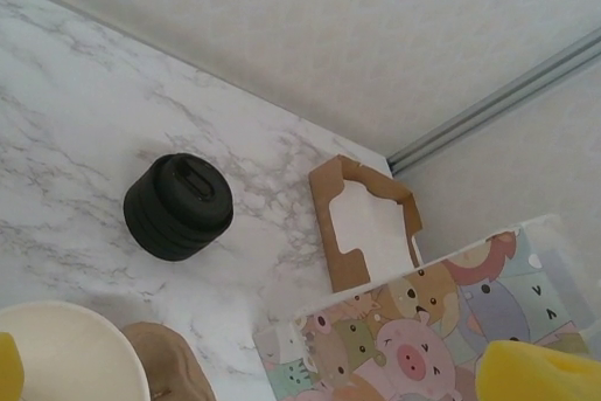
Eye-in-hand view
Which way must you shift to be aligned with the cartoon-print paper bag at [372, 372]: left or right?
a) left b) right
b) right
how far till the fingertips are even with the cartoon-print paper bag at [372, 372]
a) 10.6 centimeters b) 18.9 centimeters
b) 18.9 centimeters
